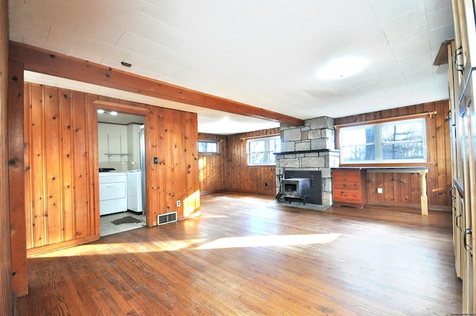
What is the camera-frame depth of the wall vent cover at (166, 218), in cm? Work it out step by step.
Edges: (157, 220), (177, 216)
Physical size across the view ≈ 38.9 cm
Size in pixels = √((177 − 157)² + (220 − 216)²) = 20 px
Focal length ≈ 220 px
Distance from the camera = focal length × physical size ÷ size in pixels = 220 × 38.9 ÷ 20 = 427.9 cm
